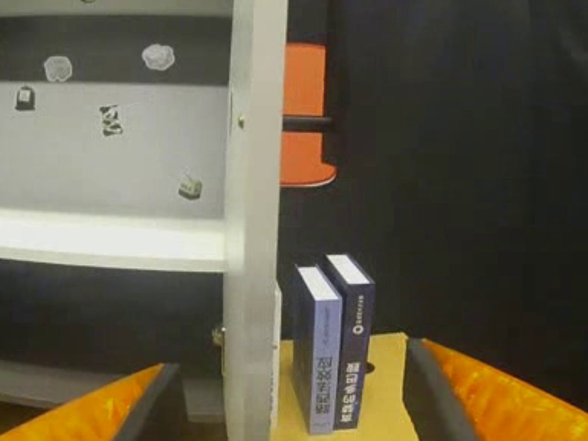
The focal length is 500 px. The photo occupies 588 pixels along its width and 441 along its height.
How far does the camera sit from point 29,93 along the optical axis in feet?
2.15

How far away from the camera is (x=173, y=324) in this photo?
2.485 ft

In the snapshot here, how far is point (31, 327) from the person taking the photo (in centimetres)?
66.6

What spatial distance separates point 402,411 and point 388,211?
46.9cm

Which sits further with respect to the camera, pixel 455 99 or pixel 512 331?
pixel 512 331

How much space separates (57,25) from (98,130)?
0.679ft

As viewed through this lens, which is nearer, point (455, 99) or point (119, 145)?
point (119, 145)

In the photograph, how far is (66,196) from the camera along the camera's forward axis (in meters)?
0.70

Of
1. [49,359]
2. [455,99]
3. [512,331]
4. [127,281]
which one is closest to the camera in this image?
[49,359]

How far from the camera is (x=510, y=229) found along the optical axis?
3.463ft

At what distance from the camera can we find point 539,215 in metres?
1.03

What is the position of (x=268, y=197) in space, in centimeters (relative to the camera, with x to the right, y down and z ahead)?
(-1.2, -1.1, 21.8)

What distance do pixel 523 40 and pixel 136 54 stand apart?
33.79 inches

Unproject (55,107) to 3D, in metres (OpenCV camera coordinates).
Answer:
(-0.369, -0.188, 0.670)

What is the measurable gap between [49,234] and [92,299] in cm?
30.8

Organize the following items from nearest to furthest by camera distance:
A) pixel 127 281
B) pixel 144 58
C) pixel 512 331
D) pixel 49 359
pixel 49 359, pixel 144 58, pixel 127 281, pixel 512 331

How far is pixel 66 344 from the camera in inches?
25.14

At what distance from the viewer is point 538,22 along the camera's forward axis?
0.97 meters

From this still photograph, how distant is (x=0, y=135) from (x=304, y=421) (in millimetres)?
702

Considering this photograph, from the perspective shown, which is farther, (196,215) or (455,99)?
(455,99)

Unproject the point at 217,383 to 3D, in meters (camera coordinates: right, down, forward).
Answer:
(-0.095, 0.243, 0.595)

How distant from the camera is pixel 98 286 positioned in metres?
0.78

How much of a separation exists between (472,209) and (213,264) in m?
0.74
